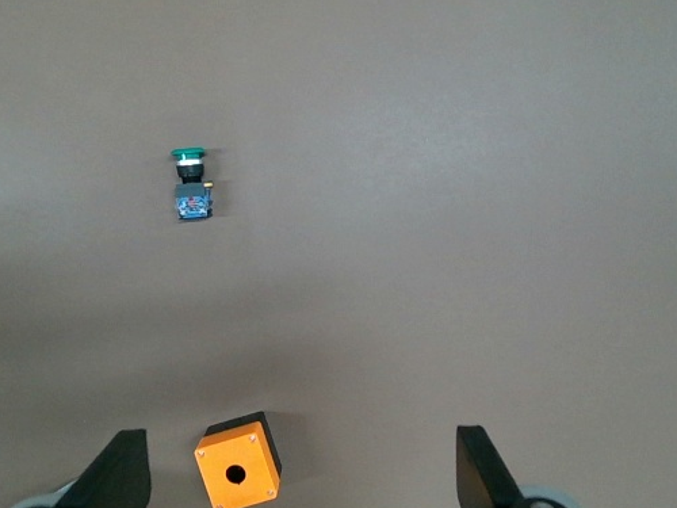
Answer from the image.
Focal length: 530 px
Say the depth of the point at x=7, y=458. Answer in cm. 63.8
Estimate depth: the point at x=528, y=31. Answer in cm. 58.8
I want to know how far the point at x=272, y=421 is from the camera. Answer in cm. 63.6
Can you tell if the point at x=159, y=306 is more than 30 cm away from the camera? yep
